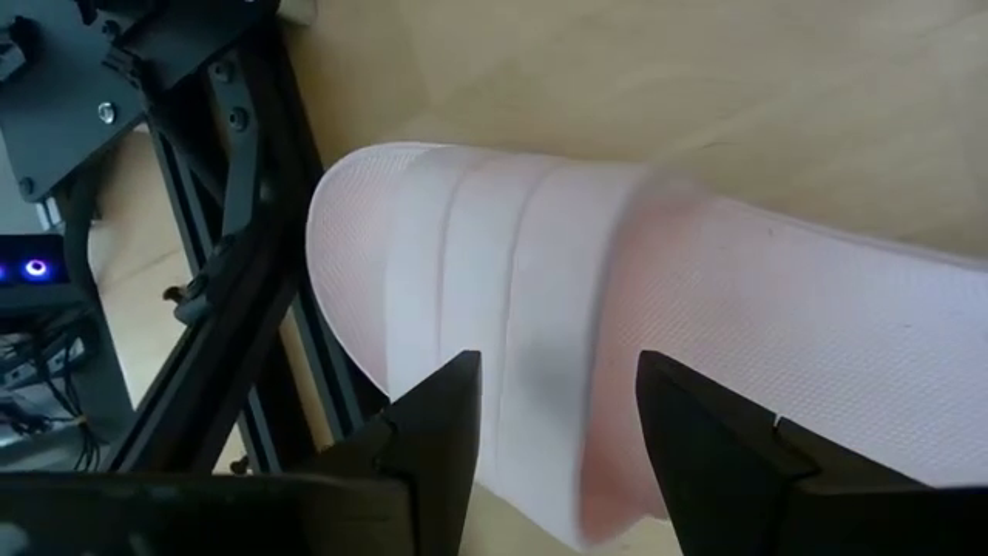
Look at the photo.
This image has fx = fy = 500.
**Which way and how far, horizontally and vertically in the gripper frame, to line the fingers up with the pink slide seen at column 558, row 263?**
0.4 cm right and 2.0 cm up.

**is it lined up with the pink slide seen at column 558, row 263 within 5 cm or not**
Yes.

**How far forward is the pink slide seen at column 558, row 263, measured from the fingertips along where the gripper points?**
1.4 cm.

